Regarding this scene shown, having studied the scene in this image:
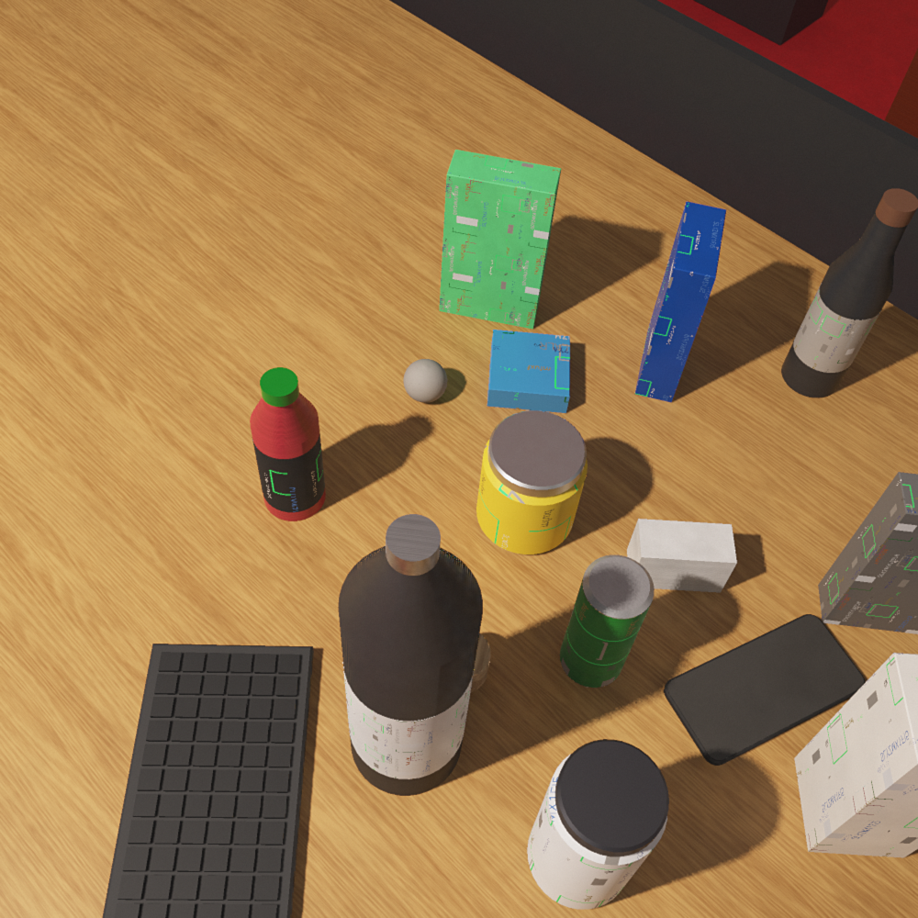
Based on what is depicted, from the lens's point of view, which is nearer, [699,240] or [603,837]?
[603,837]

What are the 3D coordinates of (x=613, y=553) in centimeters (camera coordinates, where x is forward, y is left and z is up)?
(91.9, -13.9, -8.5)

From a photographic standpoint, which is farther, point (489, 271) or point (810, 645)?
point (489, 271)

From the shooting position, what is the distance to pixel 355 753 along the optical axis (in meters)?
0.769

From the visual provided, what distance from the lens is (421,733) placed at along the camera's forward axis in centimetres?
67.8

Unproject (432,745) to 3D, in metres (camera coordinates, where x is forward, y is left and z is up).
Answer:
(0.705, 0.018, -0.198)

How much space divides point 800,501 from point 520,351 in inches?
11.99

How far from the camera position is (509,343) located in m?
1.022

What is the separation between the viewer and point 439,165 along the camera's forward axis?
121.8 centimetres

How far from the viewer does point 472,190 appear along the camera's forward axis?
37.08 inches

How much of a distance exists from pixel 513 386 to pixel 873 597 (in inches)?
14.71

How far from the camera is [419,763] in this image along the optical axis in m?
0.726

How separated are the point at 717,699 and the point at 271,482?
0.414 m

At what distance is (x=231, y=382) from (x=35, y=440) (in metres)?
0.189

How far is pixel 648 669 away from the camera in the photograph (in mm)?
855

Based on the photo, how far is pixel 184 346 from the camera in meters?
1.033

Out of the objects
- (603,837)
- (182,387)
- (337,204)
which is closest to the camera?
(603,837)

